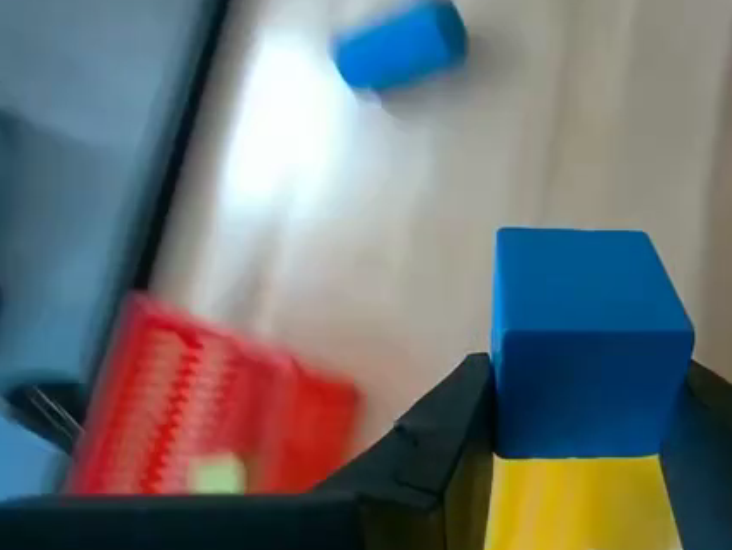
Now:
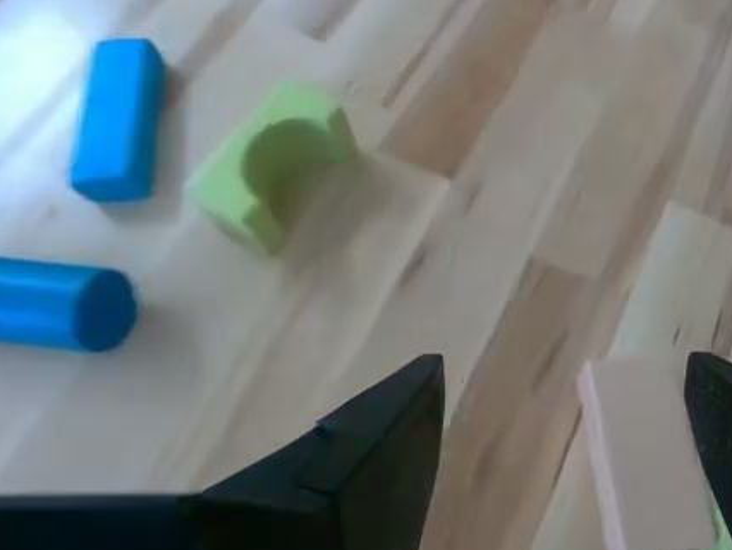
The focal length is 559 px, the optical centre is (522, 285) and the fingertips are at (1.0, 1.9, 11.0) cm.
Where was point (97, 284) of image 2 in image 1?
[443, 10]
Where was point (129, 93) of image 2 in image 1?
out of view
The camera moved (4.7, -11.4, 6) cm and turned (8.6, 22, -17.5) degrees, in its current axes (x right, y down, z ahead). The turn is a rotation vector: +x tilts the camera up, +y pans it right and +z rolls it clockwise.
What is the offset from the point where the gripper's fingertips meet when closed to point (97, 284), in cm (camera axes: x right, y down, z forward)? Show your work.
Match in image 1: (443, 10)
Lens distortion: small
Without the rotation = (443, 10) rotated by (-8.6, -22, 17.5) degrees = (300, 40)
Disparity in y = 40 - 284 = -244 px
Pixels from centre = 40 - 285 = -245 px
Depth = (focal length * move down - pixels from centre * move ahead) / disparity = (559 * (-11.4) - (-245) * 6) / (-244) = (-6372.6 - (-1470)) / (-244) = -4902.6 / (-244) = 20.1 cm
Right of the camera ≈ -15.5 cm
Down from the camera ≈ 0.0 cm
From the fingertips = (right, down, depth) - fingertips = (-15.5, 0.0, 20.1) - (1.0, 1.9, 11.0) = (-16.5, -1.9, 9.1) cm
Would the fingertips close on that exact spot? no
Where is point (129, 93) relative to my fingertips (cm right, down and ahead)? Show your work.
Match in image 1: out of view, so can't triangulate
Estimated depth ≈ 23.6 cm
Right of the camera ≈ -16.8 cm
Down from the camera ≈ -8.2 cm
From the fingertips = (right, down, depth) - fingertips = (-16.8, -8.2, 23.6) - (1.0, 1.9, 11.0) = (-17.8, -10.1, 12.6) cm
Would the fingertips close on that exact spot? no
